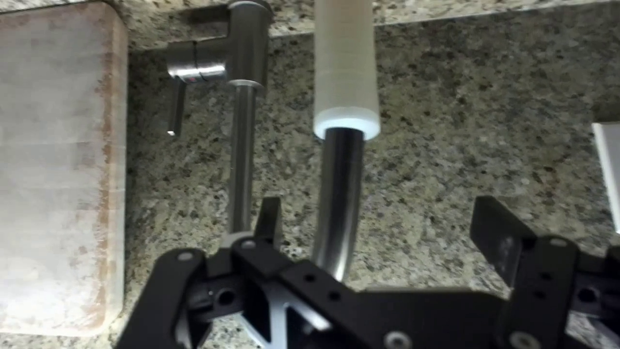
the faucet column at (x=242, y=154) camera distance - 375 millimetres
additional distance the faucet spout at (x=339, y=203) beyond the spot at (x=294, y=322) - 105 millimetres
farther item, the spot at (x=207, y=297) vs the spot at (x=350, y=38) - the spot at (x=350, y=38)
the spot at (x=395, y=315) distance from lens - 79 millimetres
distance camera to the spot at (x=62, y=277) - 390 millimetres
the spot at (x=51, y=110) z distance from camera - 412 millimetres
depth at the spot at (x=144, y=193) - 451 millimetres
